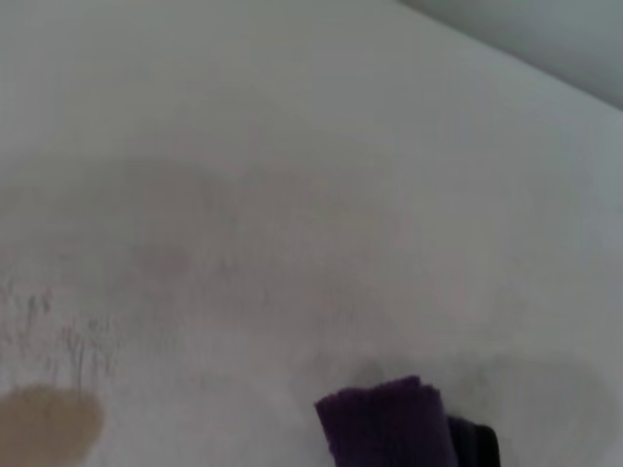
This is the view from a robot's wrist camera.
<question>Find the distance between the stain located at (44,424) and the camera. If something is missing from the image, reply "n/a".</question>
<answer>239 mm</answer>
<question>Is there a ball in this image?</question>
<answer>No</answer>
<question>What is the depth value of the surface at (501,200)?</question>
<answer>337 mm</answer>
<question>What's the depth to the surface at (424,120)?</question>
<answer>349 mm</answer>
